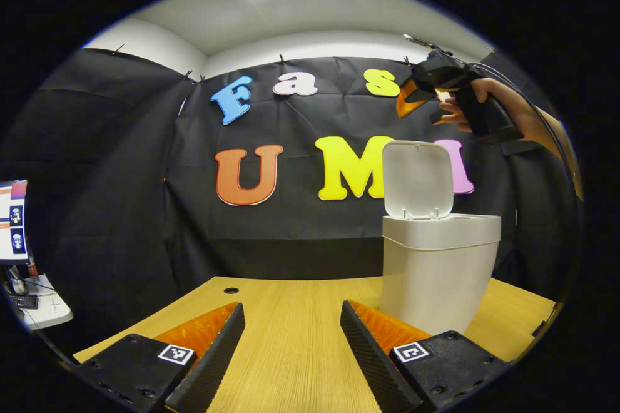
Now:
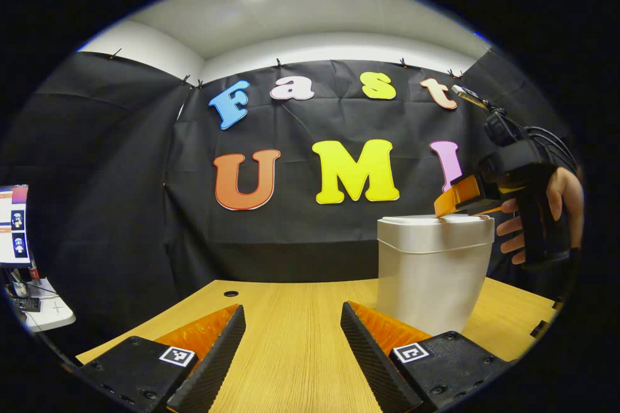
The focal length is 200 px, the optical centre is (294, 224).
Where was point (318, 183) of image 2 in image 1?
[320, 178]
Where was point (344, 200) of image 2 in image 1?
[347, 196]
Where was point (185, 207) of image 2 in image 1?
[186, 202]
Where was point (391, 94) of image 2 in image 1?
[395, 91]
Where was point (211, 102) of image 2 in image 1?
[213, 98]
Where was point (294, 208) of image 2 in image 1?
[297, 204]
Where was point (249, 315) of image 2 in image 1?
[249, 312]
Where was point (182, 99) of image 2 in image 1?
[184, 94]
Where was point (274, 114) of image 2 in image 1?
[277, 110]
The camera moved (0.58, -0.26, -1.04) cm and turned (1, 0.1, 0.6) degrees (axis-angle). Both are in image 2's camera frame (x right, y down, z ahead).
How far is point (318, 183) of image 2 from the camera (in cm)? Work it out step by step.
Same point in image 1: (320, 178)
Lens distortion: too large to triangulate
Depth ≈ 76.4 cm
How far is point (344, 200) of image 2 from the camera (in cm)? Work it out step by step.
Same point in image 1: (347, 196)
Lens distortion: small
Without the rotation = (347, 196) rotated by (-1, -0.1, -0.6) degrees = (346, 199)
Disparity in x = 346 − 344 = 2 px, too small to triangulate
Depth ≈ 74.8 cm
